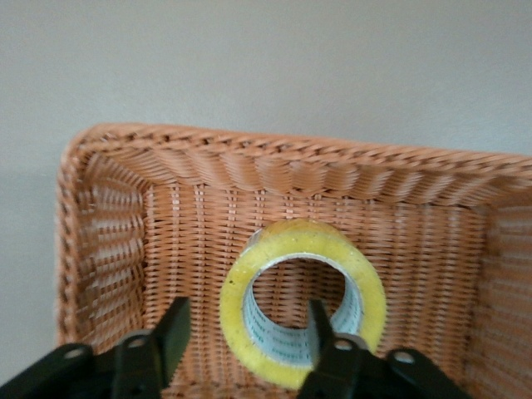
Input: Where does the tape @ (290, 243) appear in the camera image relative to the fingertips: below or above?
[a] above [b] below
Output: [a] above
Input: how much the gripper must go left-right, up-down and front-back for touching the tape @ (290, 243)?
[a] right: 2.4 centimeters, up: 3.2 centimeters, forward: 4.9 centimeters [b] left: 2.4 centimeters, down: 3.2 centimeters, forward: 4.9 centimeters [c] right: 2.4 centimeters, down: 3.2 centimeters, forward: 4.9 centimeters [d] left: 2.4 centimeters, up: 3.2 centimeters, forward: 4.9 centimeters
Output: [a] right: 2.4 centimeters, up: 3.2 centimeters, forward: 4.9 centimeters
